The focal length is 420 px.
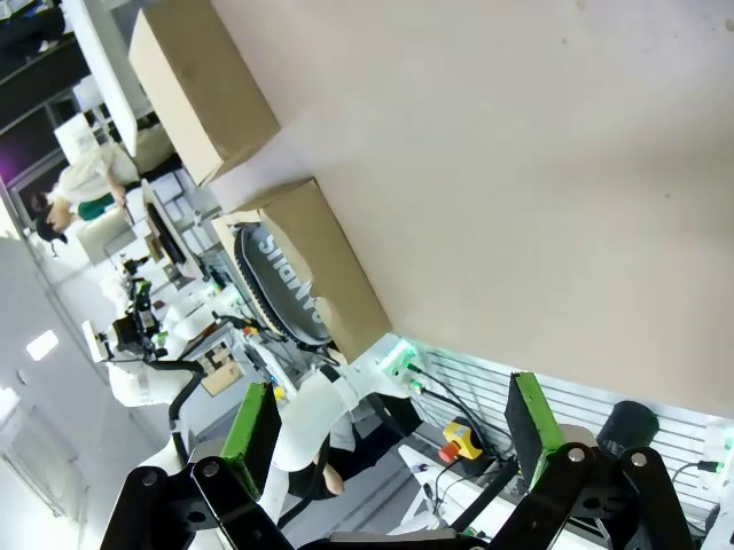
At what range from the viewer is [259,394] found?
0.431ft

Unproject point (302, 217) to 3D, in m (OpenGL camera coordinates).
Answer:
(-0.080, 0.081, -0.503)

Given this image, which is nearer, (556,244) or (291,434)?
(556,244)

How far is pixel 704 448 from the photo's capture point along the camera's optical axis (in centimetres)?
39.5

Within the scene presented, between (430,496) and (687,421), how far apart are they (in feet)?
2.840

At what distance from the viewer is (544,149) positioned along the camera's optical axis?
0.241 m

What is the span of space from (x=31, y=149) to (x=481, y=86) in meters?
6.813

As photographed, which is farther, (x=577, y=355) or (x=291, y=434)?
(x=291, y=434)

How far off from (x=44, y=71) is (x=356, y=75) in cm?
682.8

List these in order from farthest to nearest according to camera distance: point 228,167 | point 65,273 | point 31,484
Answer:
point 65,273 > point 31,484 > point 228,167

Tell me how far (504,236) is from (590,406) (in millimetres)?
403

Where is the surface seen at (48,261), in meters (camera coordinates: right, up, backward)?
(-4.541, 0.307, -4.727)

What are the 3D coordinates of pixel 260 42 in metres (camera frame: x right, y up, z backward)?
(-0.119, 0.268, -0.403)

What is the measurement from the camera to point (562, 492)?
7.8 cm

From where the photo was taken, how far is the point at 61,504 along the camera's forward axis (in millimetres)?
2097

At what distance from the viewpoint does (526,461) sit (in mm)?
108

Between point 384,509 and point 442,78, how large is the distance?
4.786 metres

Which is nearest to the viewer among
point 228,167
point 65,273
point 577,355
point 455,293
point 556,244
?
point 556,244

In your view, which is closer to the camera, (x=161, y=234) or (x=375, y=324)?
(x=375, y=324)

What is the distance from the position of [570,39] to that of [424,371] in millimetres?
799

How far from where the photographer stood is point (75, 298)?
489.0 cm

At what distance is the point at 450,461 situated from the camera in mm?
902

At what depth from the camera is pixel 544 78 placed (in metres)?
0.210
